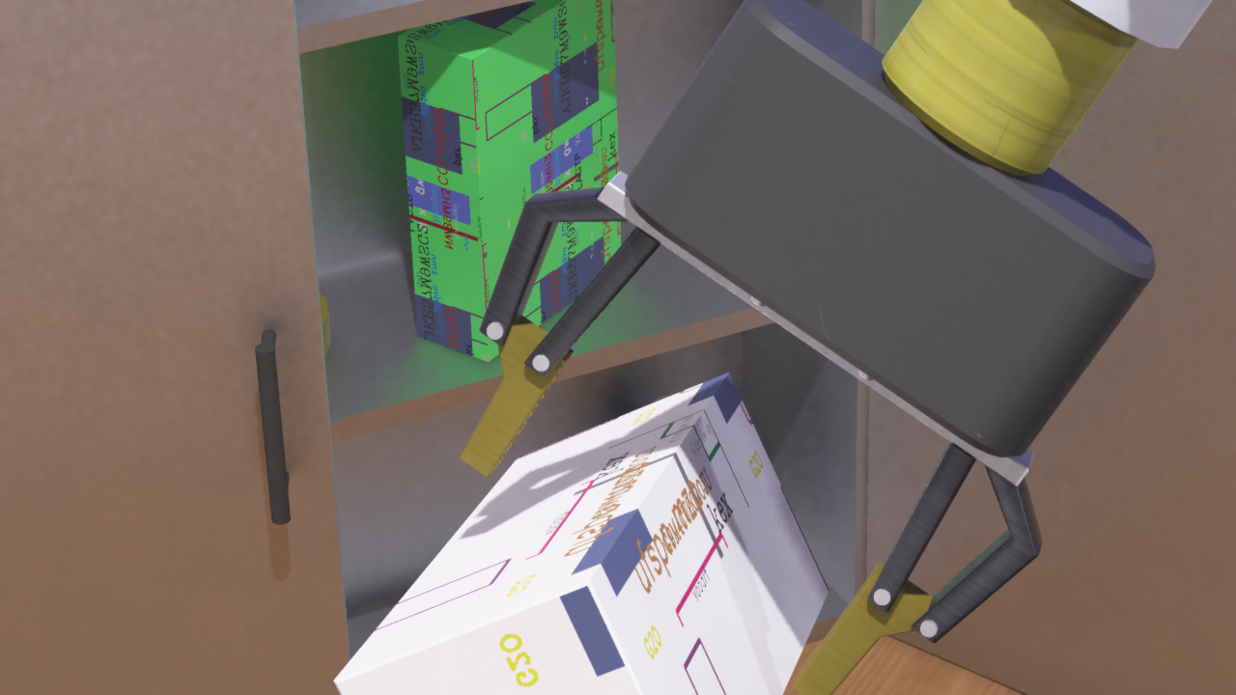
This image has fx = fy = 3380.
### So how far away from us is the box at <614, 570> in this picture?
About 2.8 feet.

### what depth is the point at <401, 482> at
About 7.9 feet.

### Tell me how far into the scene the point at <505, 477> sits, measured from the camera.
About 3.3 feet.

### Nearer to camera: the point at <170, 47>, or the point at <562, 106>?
The point at <170, 47>.

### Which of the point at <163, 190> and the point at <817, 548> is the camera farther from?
The point at <817, 548>.

